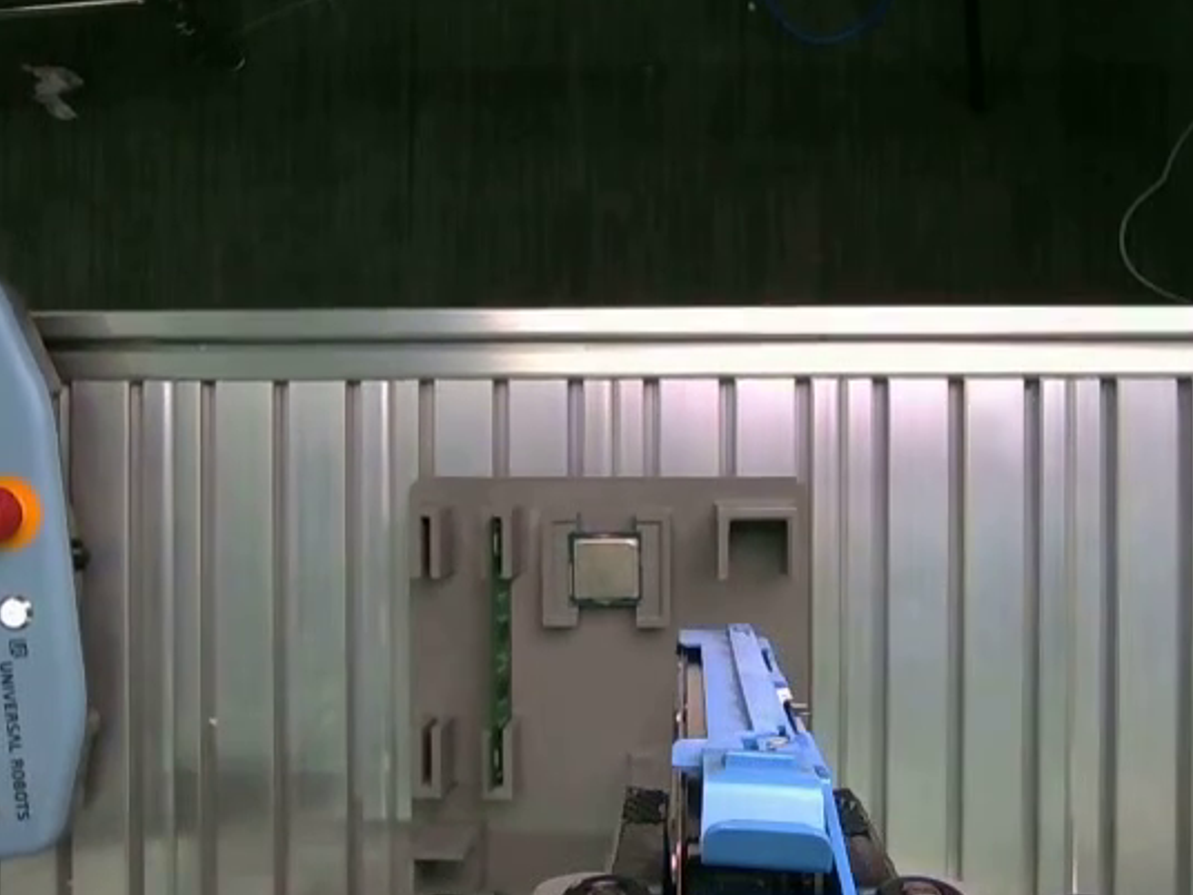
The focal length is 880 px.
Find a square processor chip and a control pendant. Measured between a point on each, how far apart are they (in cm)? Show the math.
Square processor chip: at (608, 568), depth ≈ 44.1 cm
Control pendant: at (12, 669), depth ≈ 43.0 cm
Difference in the image plane ≈ 29.8 cm
Depth difference = 44.1 - 43.0 = 1.1 cm
Total distance = √(difference in the image plane² + depth difference²) = √(29.8² + 1.1²) = 29.8 cm
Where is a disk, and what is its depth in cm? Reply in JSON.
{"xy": [757, 822], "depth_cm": 12.0}
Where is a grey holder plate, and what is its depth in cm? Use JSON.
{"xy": [582, 715], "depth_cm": 45.3}
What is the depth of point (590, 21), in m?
1.275
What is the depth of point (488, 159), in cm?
127.6
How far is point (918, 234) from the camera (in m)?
1.271
